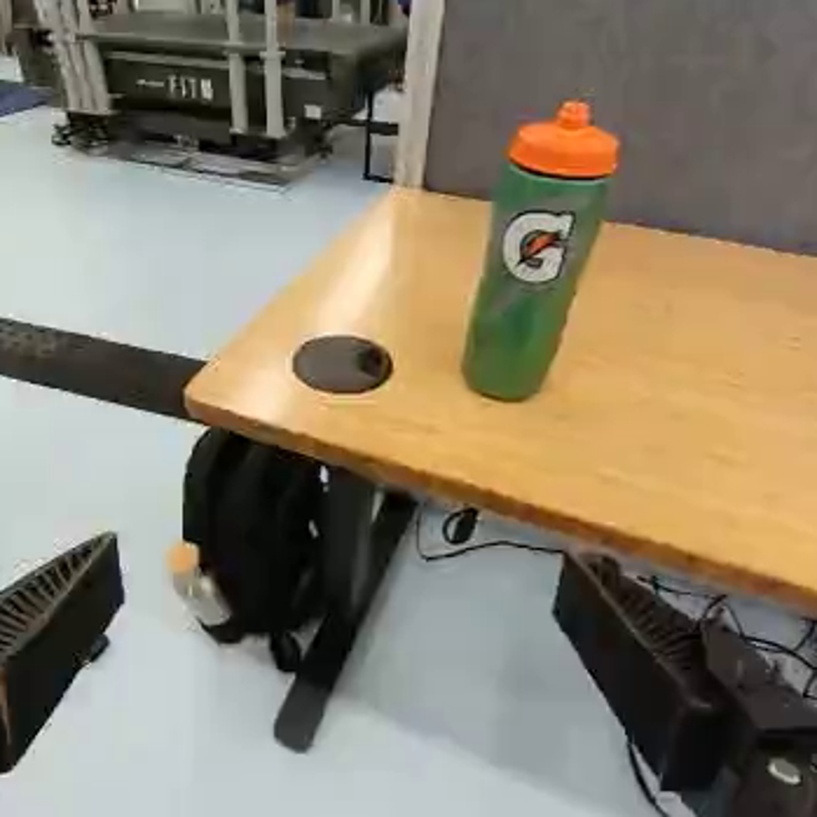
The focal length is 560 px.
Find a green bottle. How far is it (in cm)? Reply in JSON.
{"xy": [553, 183], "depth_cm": 36.6}
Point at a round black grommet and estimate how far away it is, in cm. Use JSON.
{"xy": [345, 366], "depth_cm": 52.1}
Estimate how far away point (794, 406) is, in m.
0.490
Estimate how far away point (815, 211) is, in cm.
73.8
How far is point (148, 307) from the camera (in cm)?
197.1
